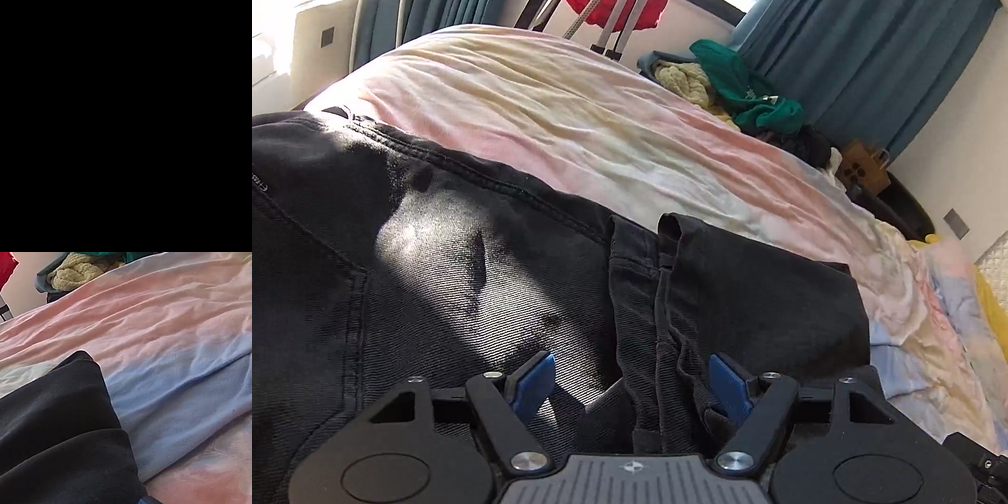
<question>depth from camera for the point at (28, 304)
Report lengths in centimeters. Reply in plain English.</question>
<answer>The depth is 185.3 centimetres.</answer>
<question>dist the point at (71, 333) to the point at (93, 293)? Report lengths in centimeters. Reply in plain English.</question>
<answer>14.3 centimetres or so.</answer>
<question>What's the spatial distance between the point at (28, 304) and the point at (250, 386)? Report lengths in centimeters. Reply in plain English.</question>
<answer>Approximately 174.7 centimetres.</answer>
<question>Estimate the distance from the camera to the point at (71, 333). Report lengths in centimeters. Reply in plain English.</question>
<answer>Approximately 55.7 centimetres.</answer>
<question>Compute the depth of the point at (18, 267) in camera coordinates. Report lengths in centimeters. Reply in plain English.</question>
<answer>It's 175.4 centimetres away.</answer>
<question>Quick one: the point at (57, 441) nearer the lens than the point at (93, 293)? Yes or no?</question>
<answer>Yes.</answer>
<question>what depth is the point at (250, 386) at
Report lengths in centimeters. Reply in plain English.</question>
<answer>It's about 32.0 centimetres away.</answer>
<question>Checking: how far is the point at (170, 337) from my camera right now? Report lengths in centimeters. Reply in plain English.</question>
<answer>The camera is 46.1 centimetres from the point at (170, 337).</answer>
